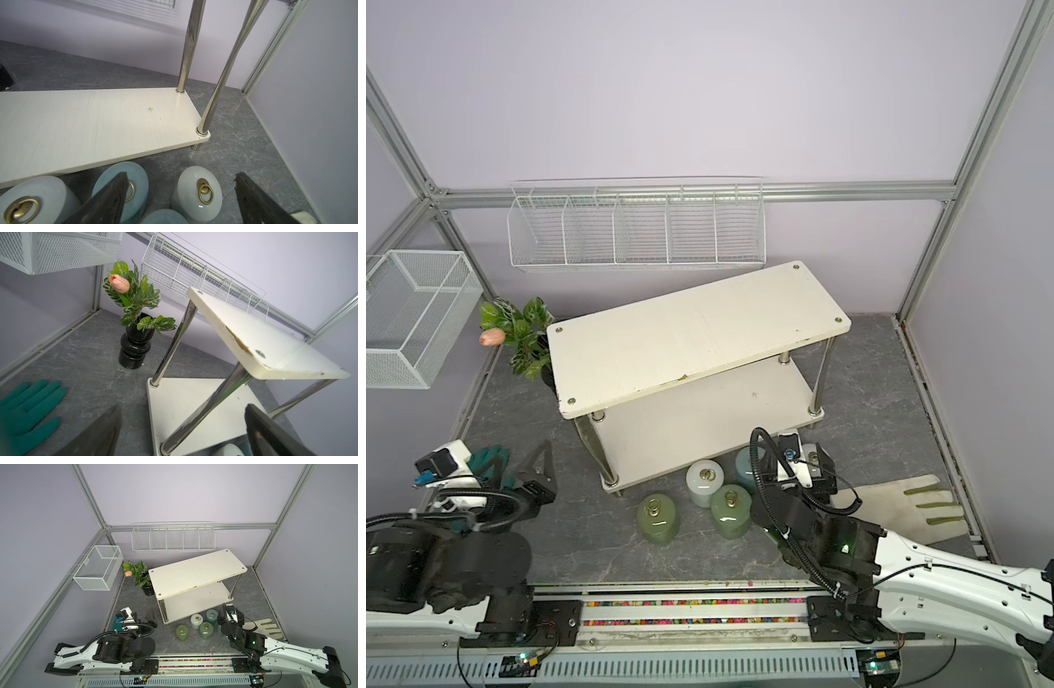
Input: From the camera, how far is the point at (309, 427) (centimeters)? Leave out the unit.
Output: 62.4
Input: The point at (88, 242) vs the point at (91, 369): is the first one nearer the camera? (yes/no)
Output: yes
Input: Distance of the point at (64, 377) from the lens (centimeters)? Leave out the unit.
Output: 35.9
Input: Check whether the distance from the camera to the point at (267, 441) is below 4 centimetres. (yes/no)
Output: no
